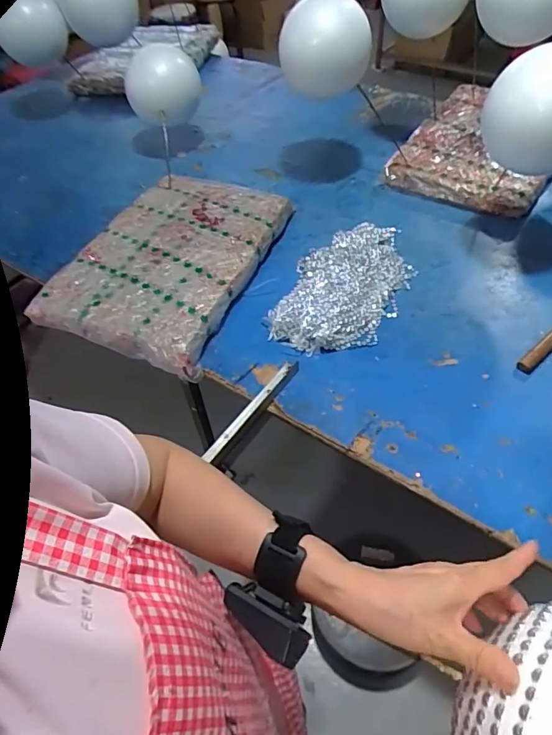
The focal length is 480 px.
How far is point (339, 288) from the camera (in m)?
0.941
